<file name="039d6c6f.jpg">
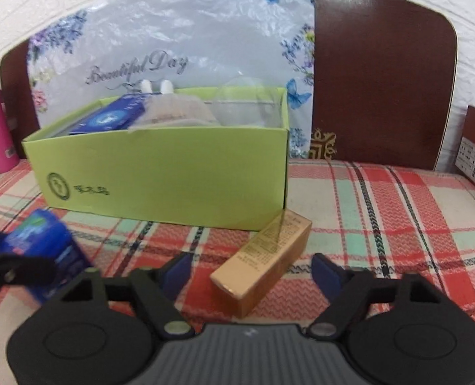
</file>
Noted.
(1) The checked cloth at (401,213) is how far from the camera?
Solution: approximately 20.6 cm
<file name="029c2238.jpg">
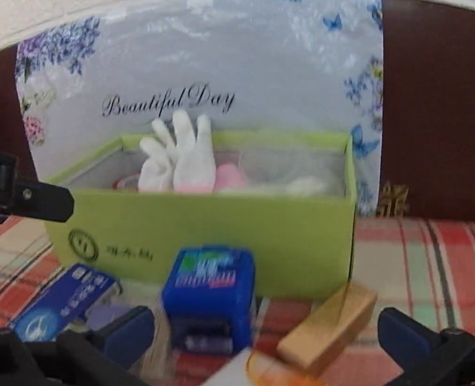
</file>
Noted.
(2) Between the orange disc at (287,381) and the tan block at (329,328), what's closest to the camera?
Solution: the orange disc
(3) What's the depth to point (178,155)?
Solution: approximately 35.1 cm
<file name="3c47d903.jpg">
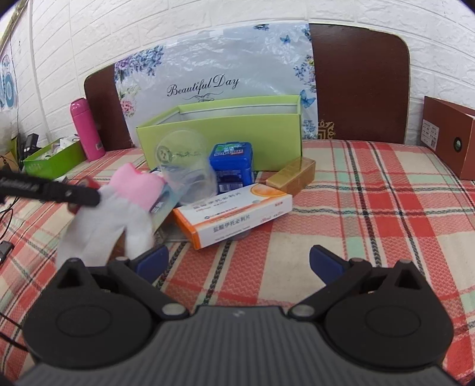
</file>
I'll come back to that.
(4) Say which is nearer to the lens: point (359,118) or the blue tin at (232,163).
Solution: the blue tin at (232,163)
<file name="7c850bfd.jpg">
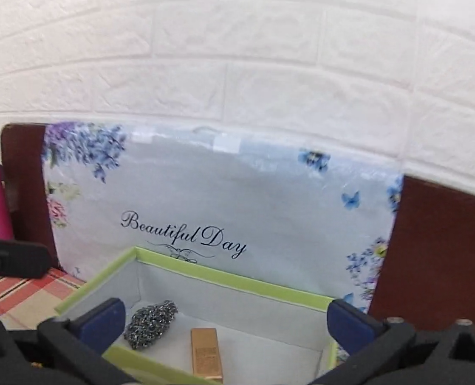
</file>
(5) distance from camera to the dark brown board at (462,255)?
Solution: approximately 27.6 cm
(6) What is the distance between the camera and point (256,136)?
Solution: approximately 34.1 cm
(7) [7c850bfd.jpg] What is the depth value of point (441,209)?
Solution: approximately 27.5 cm
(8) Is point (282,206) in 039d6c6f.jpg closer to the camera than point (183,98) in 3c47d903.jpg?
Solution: yes
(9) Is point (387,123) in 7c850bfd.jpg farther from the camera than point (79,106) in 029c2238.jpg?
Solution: no
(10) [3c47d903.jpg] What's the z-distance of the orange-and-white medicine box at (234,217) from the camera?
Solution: approximately 20.3 cm
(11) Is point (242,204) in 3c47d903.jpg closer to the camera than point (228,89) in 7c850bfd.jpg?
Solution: yes
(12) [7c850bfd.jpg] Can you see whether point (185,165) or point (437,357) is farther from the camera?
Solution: point (185,165)
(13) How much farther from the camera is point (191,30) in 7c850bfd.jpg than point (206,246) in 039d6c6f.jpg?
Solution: 13.7 cm
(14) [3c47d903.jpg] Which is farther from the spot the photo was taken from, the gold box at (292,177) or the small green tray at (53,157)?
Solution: the small green tray
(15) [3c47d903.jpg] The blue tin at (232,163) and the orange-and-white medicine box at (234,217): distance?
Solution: approximately 8.6 cm
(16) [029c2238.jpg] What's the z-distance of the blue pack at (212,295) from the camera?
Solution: approximately 19.8 cm
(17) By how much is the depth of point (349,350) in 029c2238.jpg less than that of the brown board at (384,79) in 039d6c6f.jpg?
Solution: 3.7 cm
